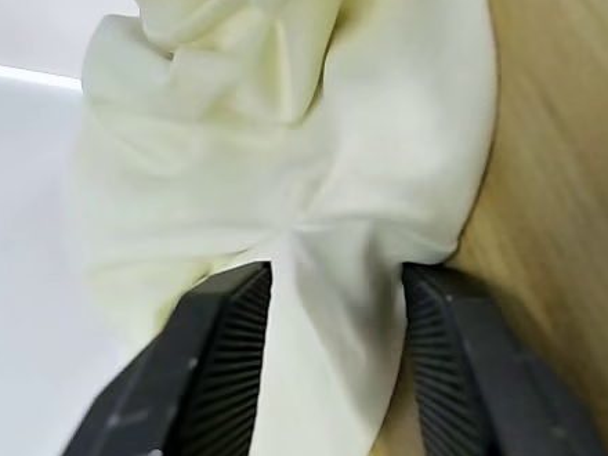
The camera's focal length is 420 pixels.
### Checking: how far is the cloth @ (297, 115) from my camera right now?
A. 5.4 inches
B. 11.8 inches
A.

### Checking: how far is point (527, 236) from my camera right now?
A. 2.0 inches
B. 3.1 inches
B.

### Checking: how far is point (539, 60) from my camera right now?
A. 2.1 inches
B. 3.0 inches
B.

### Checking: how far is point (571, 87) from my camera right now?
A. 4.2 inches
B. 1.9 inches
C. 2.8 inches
C.

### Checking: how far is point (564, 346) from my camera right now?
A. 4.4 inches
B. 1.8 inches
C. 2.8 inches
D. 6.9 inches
C.

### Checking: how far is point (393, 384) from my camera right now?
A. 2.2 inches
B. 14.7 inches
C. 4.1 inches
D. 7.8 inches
C.

